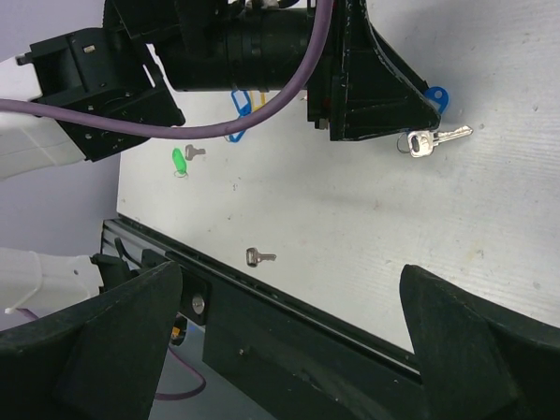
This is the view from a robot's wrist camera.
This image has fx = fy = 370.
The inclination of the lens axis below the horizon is 46°.
